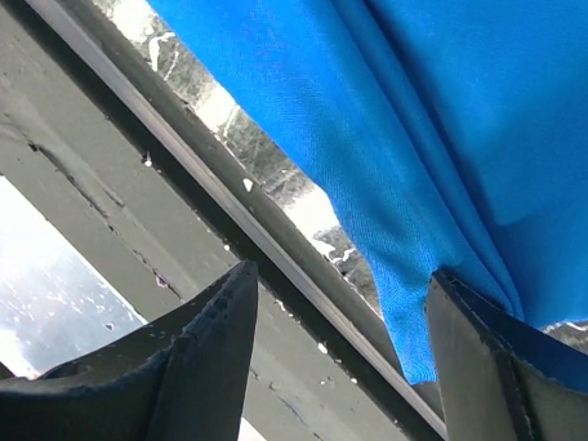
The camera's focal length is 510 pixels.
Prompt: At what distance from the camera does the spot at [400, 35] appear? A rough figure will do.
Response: roughly 12 centimetres

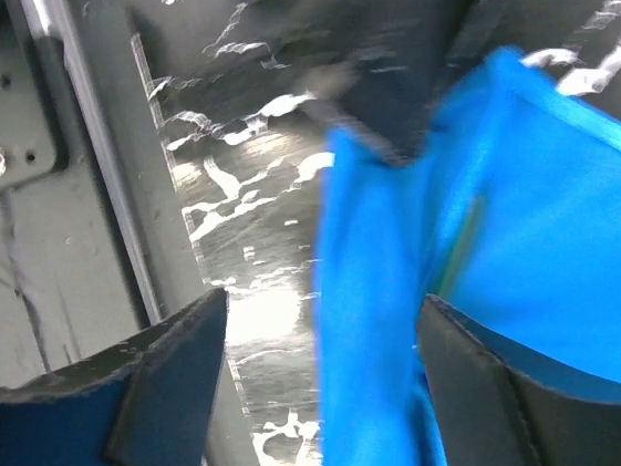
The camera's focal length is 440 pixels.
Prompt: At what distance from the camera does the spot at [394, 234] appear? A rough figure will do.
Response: roughly 18 centimetres

